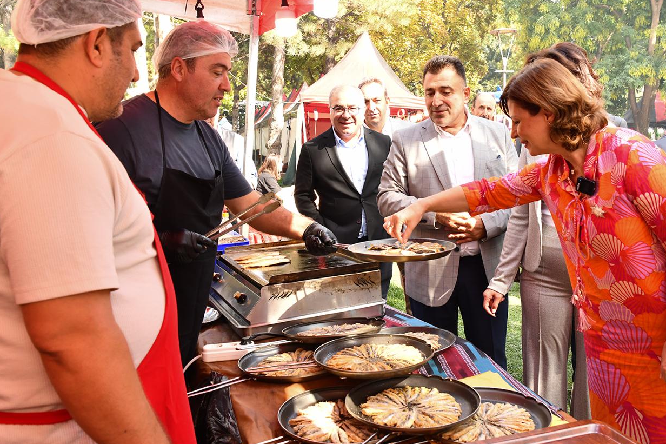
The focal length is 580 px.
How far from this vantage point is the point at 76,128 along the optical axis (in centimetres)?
107

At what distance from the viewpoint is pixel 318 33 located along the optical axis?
17.8 m

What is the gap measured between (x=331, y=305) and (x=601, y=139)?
127 centimetres

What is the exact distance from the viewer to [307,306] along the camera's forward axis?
2.47 metres

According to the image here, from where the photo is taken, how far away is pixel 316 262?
269cm

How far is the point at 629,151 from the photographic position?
175cm

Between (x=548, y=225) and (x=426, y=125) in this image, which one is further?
(x=426, y=125)

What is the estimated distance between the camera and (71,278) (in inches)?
39.1

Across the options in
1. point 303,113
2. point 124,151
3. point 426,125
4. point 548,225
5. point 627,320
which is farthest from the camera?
point 303,113

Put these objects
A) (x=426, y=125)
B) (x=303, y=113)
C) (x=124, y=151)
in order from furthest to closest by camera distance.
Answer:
(x=303, y=113) → (x=426, y=125) → (x=124, y=151)

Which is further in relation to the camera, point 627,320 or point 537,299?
point 537,299

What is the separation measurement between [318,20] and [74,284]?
1766cm

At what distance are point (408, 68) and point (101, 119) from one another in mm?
19753

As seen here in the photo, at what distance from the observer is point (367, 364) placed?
6.08 ft

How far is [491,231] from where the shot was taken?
122 inches

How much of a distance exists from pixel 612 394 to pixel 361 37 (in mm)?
11595

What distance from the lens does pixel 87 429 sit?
1069 mm

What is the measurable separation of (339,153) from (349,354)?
2.68 metres

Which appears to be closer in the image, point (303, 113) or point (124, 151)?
point (124, 151)

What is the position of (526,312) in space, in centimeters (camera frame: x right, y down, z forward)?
(102, 47, 305)

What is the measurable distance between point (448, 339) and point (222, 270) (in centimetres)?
130

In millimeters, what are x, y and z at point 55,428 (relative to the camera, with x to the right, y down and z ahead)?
(-523, 389, 1145)

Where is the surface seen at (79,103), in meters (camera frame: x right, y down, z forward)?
(-0.51, -0.24, 1.19)
